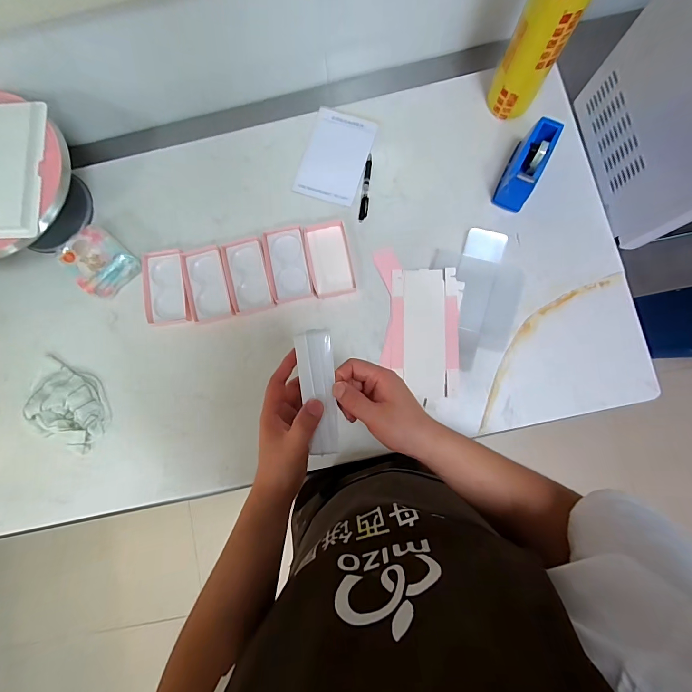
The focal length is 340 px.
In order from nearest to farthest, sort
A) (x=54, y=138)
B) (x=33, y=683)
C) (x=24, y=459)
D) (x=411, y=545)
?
1. (x=411, y=545)
2. (x=54, y=138)
3. (x=24, y=459)
4. (x=33, y=683)

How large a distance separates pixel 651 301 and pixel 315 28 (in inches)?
54.65

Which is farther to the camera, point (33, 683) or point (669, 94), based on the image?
point (33, 683)

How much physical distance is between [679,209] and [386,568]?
0.686m

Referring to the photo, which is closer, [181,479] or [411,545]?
[411,545]

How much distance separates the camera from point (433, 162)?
717 millimetres

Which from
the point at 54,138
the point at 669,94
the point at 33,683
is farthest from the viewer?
the point at 33,683

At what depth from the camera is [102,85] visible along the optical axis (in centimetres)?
66.5

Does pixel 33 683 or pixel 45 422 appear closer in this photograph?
pixel 45 422

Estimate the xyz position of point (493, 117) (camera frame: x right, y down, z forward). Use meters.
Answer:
(0.300, -0.465, 0.699)

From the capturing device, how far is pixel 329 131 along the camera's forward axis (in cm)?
71.4

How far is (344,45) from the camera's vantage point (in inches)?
28.20

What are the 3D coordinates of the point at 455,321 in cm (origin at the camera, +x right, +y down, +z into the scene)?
(20.7, -4.6, 65.2)

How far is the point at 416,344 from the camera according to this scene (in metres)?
0.659

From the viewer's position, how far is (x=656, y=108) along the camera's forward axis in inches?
21.11

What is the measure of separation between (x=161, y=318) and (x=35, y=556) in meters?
1.689

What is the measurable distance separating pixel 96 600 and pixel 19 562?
375 mm

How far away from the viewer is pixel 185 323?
26.78 inches

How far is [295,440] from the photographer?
357 mm

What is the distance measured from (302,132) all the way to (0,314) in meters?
0.730

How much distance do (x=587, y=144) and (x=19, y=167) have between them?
102.4 centimetres

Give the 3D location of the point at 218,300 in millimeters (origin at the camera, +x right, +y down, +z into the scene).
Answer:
(-251, -90, 679)

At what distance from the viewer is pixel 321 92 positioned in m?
0.808
